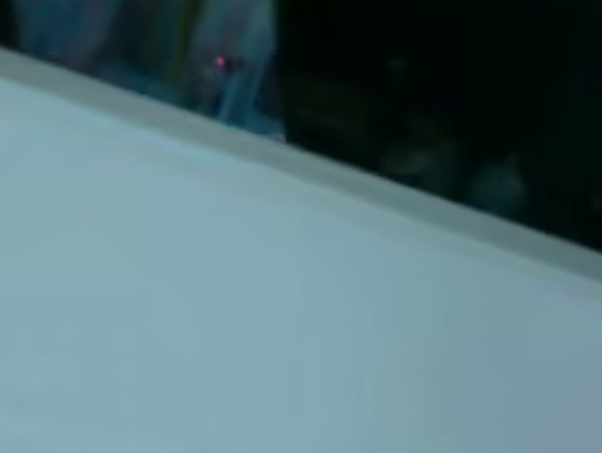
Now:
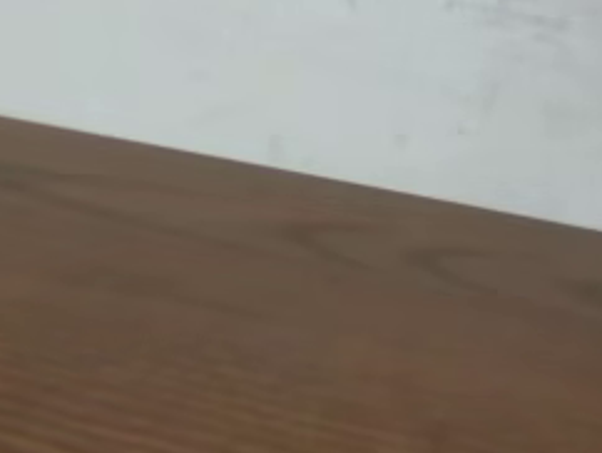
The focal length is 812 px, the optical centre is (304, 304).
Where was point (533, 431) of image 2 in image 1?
out of view
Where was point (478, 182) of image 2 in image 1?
out of view
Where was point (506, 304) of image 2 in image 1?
out of view
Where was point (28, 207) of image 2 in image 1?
out of view
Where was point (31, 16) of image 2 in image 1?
out of view
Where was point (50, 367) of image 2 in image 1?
out of view
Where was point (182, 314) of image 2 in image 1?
out of view
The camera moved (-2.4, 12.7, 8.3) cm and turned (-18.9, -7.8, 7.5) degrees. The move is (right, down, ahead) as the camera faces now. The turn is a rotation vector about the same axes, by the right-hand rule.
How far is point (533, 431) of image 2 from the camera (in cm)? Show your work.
In image 1: out of view, so can't triangulate
Depth ≈ 39.7 cm
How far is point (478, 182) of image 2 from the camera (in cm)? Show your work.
In image 1: out of view, so can't triangulate
Depth ≈ 61.5 cm
